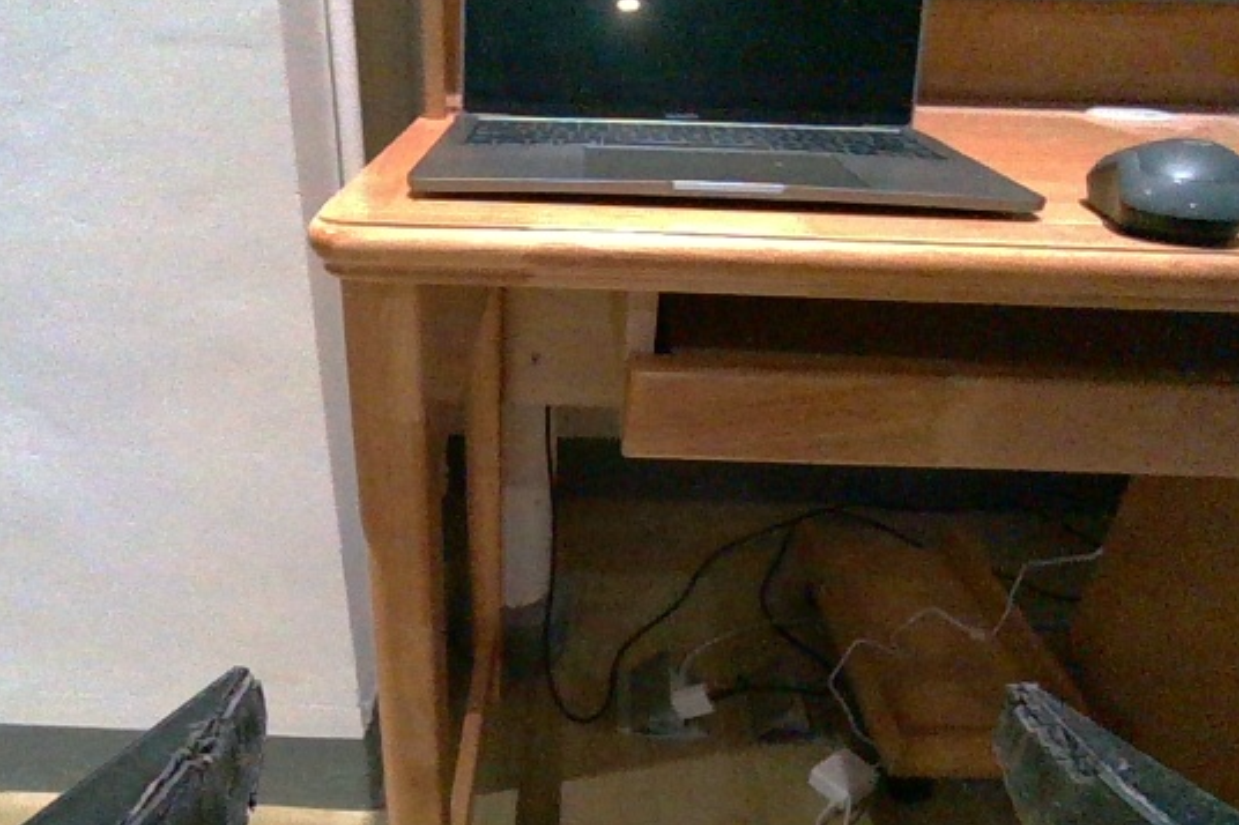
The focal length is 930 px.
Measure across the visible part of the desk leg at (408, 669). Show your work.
Actual size ≈ 3.7 cm
Edge pixels: (379, 672), (441, 667)
Size in pixels = √((441 - 379)² + (672 - 667)²) = 62 px
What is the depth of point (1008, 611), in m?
1.172
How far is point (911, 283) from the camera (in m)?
0.395
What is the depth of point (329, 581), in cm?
87.9
